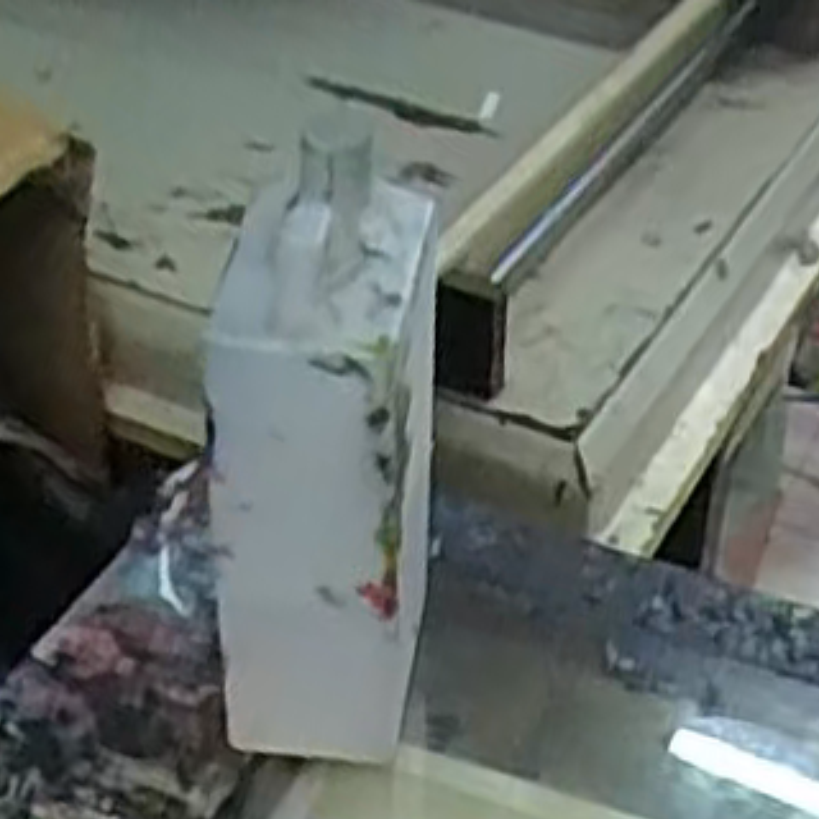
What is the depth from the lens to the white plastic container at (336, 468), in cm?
54.7
